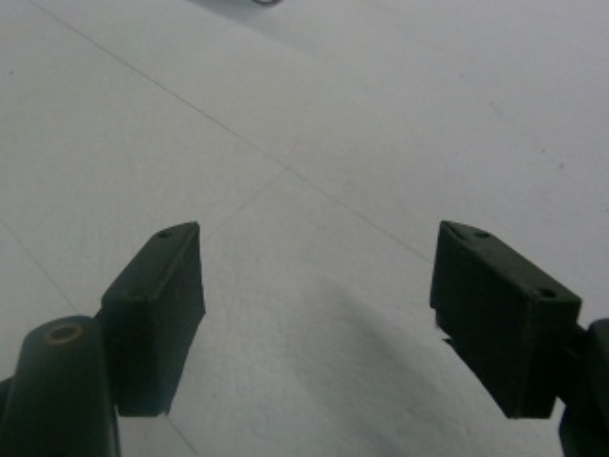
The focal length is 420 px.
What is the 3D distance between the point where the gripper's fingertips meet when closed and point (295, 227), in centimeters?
4.4

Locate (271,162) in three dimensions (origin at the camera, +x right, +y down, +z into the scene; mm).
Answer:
(-14, -27, 173)

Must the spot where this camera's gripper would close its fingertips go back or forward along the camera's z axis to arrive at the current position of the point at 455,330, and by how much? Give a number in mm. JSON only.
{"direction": "back", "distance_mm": 22}

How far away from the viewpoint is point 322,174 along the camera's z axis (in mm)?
170

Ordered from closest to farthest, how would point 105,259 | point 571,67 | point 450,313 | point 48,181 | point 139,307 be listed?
point 139,307 → point 450,313 → point 105,259 → point 48,181 → point 571,67

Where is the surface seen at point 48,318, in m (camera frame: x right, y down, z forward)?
(-0.087, 0.031, 0.136)

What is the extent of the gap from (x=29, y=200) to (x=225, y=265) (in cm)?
8.9

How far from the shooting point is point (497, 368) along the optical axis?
3.06 inches

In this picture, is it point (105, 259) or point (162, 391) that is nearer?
point (162, 391)

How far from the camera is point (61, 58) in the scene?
21.4 centimetres

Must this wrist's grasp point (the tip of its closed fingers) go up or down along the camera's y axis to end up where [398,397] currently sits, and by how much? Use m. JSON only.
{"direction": "down", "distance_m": 0.043}

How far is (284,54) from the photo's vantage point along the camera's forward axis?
213mm

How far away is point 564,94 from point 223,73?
161mm

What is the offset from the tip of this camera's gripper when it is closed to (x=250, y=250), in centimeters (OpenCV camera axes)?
(-2.2, 0.2, 3.8)

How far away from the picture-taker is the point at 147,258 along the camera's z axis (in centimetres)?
7.8

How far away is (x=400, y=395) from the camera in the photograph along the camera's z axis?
124 millimetres

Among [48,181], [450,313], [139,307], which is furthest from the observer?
[48,181]

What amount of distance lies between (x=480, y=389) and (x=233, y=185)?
112mm

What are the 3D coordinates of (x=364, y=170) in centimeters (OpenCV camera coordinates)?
(2.4, -2.4, 17.1)

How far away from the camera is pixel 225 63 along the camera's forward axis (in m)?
0.209

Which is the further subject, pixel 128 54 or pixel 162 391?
pixel 128 54

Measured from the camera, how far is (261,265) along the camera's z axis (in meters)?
0.147

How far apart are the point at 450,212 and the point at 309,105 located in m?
0.080

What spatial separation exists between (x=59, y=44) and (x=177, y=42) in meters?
0.067

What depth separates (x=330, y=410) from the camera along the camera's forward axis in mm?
122

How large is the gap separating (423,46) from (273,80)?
0.080 metres

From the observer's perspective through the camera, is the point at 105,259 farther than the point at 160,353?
Yes
